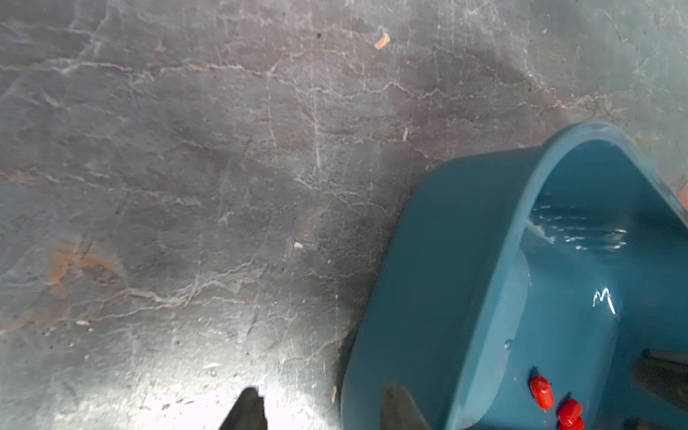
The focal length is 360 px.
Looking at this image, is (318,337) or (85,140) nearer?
(85,140)

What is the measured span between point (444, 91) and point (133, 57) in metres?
0.135

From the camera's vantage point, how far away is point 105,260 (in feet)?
0.349

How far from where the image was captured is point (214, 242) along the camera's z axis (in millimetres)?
124

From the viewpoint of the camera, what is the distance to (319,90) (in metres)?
0.141

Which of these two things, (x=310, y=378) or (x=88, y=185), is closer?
(x=88, y=185)

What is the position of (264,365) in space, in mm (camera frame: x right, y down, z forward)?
(-32, 55, 139)

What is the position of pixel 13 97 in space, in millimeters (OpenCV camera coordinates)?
(-91, -30, 91)

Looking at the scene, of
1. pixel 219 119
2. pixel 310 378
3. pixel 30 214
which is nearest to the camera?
pixel 30 214

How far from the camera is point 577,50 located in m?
0.235

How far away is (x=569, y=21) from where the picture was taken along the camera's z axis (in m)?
0.228

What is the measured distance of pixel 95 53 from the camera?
100 millimetres

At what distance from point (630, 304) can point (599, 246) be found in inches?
2.53

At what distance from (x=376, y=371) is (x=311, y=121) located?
0.092 metres

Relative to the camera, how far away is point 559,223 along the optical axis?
0.716 feet

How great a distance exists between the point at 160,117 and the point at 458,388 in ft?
0.394

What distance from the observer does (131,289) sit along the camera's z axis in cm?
11.1
